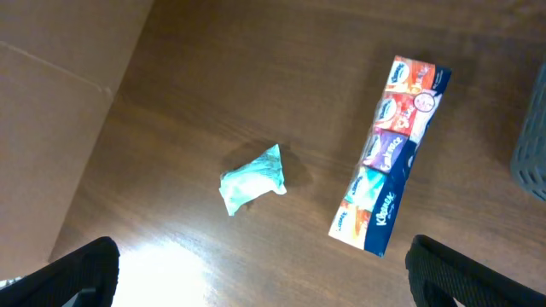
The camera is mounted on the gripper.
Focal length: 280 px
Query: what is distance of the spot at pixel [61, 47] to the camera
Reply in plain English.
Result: The distance from the camera to the spot at pixel [61, 47] is 484 millimetres.
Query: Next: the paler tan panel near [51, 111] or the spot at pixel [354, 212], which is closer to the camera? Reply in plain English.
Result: Of the paler tan panel near [51, 111] and the spot at pixel [354, 212], nearest the camera position is the spot at pixel [354, 212].
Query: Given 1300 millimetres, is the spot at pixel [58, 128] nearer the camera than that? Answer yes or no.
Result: yes
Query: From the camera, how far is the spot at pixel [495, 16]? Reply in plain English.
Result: The distance between the lens and the spot at pixel [495, 16] is 404 millimetres.
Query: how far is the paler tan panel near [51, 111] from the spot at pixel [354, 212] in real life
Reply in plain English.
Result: A straight line from the spot at pixel [354, 212] to the paler tan panel near [51, 111] would be 554 millimetres long.
